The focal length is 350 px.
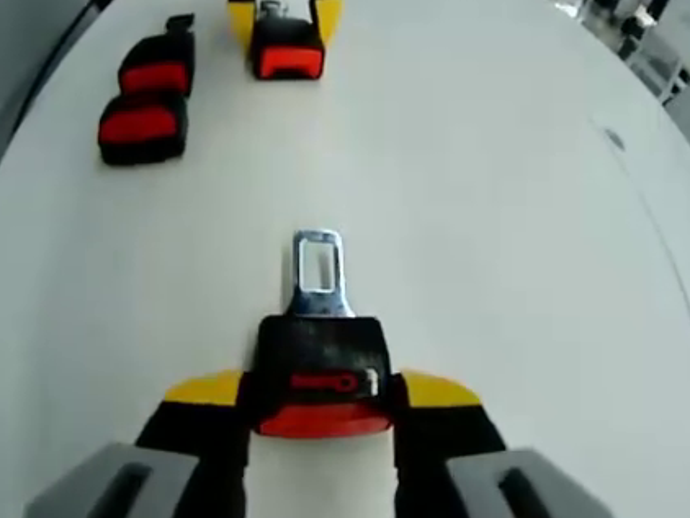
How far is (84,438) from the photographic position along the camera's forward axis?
0.10 m

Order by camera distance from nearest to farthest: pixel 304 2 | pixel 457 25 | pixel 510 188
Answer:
pixel 510 188
pixel 304 2
pixel 457 25

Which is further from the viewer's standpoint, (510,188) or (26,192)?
(510,188)

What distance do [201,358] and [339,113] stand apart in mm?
176

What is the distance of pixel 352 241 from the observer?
0.17 m

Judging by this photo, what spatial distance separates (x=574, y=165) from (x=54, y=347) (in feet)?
1.32

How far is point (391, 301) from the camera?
0.16 metres

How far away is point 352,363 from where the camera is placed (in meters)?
0.12

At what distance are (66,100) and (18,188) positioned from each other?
89mm

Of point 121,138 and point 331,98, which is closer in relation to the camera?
point 121,138

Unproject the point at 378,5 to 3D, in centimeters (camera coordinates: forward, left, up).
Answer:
(34.6, -5.1, 31.2)

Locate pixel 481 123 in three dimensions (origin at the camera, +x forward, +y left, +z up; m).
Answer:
(0.255, -0.116, 0.108)

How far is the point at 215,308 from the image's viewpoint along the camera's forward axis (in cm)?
14.4

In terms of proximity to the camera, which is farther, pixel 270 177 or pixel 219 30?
pixel 219 30

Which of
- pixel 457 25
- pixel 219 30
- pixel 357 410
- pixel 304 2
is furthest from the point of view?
pixel 457 25

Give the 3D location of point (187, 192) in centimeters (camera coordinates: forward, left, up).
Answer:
(16.7, 8.3, 3.5)

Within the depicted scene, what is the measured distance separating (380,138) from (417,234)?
0.07 meters

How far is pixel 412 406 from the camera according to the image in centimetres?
9.0

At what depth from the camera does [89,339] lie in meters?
0.12

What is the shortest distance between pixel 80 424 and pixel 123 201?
117mm

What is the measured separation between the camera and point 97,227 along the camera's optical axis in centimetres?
14.5

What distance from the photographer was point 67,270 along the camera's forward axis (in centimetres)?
13.1

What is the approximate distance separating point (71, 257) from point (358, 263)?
0.15 metres
